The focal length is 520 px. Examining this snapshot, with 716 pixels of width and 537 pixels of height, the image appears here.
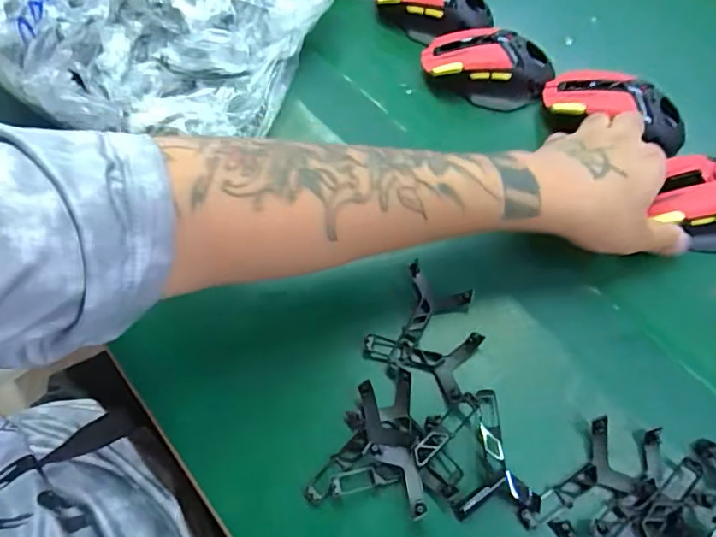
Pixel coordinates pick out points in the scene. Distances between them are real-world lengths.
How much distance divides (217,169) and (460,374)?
0.211 metres

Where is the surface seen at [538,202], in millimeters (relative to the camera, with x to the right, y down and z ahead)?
(109, -40, 316)

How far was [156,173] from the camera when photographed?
26.3cm

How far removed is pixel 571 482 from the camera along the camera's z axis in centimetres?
32.9

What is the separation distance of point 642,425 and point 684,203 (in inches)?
6.45

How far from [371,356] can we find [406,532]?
0.114 metres

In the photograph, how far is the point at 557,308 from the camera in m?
0.382

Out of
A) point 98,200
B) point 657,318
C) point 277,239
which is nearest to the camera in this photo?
point 98,200

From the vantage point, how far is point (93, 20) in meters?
0.417

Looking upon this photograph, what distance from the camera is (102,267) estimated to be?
252mm

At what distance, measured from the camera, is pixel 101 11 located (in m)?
0.417

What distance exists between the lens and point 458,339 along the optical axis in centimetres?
37.2

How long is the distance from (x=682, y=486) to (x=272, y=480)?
0.831 ft

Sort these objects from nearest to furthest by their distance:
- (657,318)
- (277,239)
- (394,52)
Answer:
1. (277,239)
2. (657,318)
3. (394,52)

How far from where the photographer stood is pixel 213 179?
0.270 meters

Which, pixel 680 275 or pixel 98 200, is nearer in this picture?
pixel 98 200

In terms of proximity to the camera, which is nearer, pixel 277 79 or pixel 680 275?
pixel 680 275

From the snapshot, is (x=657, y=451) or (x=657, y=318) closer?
(x=657, y=451)

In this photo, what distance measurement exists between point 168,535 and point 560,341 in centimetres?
30.5

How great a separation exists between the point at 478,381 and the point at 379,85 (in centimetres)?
29.4

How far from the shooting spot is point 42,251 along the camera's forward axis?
0.230 m

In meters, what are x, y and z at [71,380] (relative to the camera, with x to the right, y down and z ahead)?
(-0.307, 0.120, 0.561)

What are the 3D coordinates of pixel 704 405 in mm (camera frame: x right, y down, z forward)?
(228, 90, 345)
